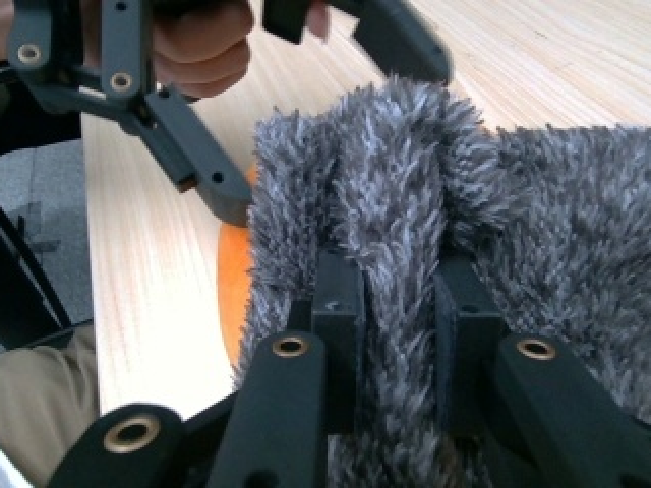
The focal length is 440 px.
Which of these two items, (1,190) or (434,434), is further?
(1,190)

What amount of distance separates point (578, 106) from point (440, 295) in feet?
0.856

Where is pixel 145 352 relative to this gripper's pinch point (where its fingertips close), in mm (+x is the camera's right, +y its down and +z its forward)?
(-99, 45, 102)

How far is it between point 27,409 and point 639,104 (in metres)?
0.423

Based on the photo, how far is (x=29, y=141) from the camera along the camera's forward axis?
48.39 inches

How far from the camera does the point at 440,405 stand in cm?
7.3

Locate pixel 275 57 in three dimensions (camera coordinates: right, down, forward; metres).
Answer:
(-0.041, -0.154, 0.367)

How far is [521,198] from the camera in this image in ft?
0.263

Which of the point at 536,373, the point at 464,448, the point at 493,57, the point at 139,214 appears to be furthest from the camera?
the point at 493,57

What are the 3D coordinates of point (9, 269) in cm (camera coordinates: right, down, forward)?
(-28.7, 2.3, 41.1)

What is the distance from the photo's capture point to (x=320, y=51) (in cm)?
36.2

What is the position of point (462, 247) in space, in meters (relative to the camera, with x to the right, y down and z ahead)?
(0.026, 0.001, 0.083)

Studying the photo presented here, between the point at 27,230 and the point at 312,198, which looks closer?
the point at 312,198

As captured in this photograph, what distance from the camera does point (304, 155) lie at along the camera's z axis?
0.257 ft

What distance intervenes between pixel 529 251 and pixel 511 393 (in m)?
0.031

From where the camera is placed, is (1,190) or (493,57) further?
(1,190)

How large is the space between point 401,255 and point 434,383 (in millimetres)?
23

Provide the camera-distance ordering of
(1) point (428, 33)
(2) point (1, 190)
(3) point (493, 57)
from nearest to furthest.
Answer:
(1) point (428, 33), (3) point (493, 57), (2) point (1, 190)

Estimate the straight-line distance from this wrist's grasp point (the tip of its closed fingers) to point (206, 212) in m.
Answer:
0.178

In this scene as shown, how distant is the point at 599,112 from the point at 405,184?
0.836 feet

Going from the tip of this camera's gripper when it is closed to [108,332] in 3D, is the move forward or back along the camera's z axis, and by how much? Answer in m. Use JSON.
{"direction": "forward", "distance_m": 0.113}

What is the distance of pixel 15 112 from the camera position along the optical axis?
114.7cm

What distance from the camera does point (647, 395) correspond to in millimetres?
87

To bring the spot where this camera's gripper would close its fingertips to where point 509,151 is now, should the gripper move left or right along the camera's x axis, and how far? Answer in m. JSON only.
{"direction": "right", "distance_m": 0.021}

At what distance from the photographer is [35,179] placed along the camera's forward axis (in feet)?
4.830

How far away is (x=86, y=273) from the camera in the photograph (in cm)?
118.0

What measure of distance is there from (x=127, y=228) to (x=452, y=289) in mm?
242
